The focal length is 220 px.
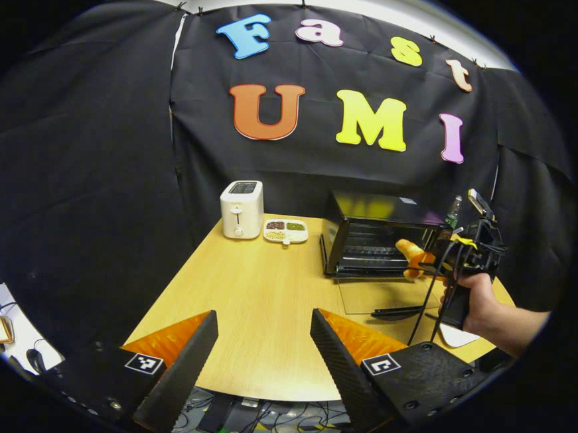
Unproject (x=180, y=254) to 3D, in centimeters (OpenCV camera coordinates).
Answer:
(-50.8, 20.3, 88.4)

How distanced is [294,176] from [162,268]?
2.405ft

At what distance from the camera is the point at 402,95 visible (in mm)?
694

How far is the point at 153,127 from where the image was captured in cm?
59.6

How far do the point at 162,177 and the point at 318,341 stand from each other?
82.3 centimetres

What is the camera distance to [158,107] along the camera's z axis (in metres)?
0.577

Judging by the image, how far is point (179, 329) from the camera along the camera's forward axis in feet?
0.327

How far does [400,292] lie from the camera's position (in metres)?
0.449

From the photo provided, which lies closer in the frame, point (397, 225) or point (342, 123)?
point (397, 225)

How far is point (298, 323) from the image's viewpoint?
0.369 m

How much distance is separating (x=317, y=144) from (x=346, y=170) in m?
0.165

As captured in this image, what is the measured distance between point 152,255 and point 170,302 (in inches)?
18.30

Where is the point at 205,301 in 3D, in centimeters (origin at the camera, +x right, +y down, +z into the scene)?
(-17.7, 20.7, 39.6)

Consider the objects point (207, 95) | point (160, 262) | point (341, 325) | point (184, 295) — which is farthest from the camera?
point (160, 262)

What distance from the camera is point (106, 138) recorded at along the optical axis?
0.429 m

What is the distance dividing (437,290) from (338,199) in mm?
405

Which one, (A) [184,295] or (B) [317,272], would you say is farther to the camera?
(B) [317,272]

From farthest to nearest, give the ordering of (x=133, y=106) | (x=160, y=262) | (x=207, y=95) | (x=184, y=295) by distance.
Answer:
(x=160, y=262)
(x=207, y=95)
(x=133, y=106)
(x=184, y=295)

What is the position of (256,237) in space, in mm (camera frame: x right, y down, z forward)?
(-102, 73, 657)

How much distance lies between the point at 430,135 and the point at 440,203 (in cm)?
38.3

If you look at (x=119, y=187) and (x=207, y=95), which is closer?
(x=119, y=187)

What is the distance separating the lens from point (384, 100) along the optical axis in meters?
0.715

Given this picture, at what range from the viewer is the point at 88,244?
0.434 meters
